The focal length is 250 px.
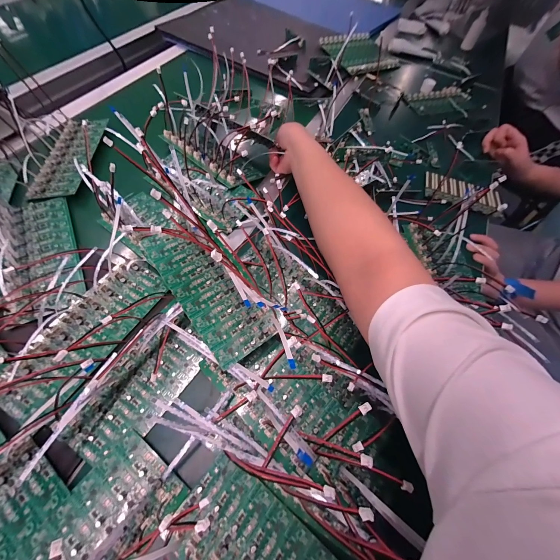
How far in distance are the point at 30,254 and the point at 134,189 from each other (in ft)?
0.55

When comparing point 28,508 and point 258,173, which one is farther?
point 258,173

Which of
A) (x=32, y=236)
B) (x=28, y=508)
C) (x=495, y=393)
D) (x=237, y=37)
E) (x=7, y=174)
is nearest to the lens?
(x=495, y=393)

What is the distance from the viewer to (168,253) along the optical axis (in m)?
0.32

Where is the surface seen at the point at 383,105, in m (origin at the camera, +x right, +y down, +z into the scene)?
(0.248, -0.421, 0.612)

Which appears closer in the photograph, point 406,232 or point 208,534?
point 208,534

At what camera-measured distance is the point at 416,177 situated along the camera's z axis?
492 millimetres

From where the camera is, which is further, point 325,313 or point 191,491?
point 325,313

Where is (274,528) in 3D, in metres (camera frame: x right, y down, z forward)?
(-0.005, 0.226, 0.231)

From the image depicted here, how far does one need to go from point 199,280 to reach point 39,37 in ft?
8.09

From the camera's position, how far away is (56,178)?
0.42 metres

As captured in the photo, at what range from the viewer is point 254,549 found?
225 mm

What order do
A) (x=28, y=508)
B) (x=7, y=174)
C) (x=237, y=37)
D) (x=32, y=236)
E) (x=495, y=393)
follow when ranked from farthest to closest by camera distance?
(x=237, y=37)
(x=7, y=174)
(x=32, y=236)
(x=28, y=508)
(x=495, y=393)

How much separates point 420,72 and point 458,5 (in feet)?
1.86

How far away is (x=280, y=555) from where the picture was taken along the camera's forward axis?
223 mm

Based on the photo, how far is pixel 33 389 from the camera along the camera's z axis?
27.0cm

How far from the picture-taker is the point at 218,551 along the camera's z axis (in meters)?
0.22

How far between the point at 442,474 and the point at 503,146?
0.64m

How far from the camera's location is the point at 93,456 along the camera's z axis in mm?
246

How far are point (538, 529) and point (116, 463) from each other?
307 millimetres

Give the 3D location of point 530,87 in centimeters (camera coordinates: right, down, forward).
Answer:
(72.1, -55.3, 73.1)

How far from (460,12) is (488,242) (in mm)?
1097

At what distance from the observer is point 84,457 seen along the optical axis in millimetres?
246
